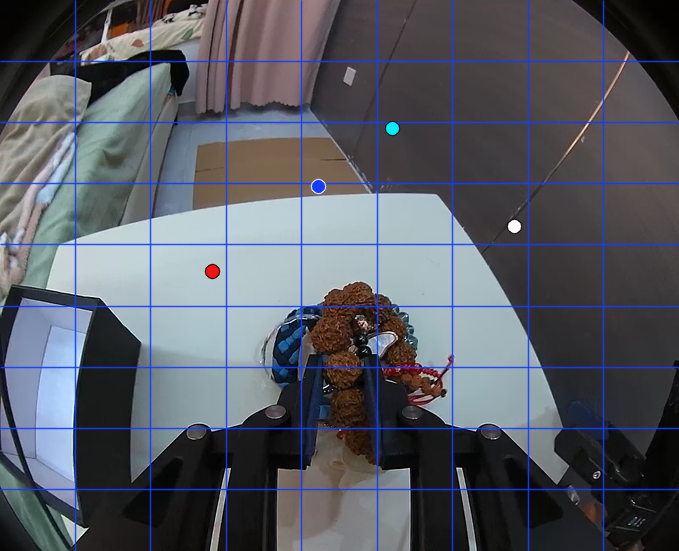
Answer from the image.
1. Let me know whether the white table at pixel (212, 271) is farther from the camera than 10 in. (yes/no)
no
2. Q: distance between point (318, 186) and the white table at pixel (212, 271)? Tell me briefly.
Straight line: 34.1 in.
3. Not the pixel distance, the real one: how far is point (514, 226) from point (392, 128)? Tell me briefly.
Just about 22.5 in.
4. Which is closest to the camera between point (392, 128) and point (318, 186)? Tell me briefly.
It's point (392, 128).
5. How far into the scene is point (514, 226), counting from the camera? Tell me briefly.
It's roughly 19.6 in from the lens.
